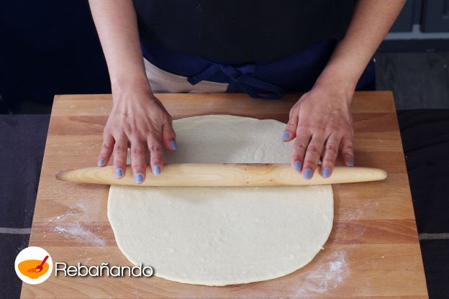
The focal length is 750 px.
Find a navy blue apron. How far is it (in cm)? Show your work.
Position in the image: (255, 72)
Endpoints: (145, 57), (374, 77)
Size in pixels = √((374 - 145)² + (77 - 57)²) = 230 px
True size ≈ 37.4 cm
Depth = focal length · true size / size in pixels = 750 · 37.4 / 230 = 122.0 cm
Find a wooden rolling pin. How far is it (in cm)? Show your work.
Position in the image: (223, 175)
Endpoints: (56, 175), (384, 175)
Size in pixels = 384 - 56 = 328 px
True size ≈ 48.4 cm
Depth = focal length · true size / size in pixels = 750 · 48.4 / 328 = 110.7 cm
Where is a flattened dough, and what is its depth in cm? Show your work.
Position in the image: (222, 212)
Endpoints: (112, 223), (332, 201)
Size in pixels = √((332 - 112)² + (223 - 201)²) = 221 px
True size ≈ 32.6 cm
Depth = focal length · true size / size in pixels = 750 · 32.6 / 221 = 110.6 cm
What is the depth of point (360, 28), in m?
1.179
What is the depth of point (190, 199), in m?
1.128
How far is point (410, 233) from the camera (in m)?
1.099
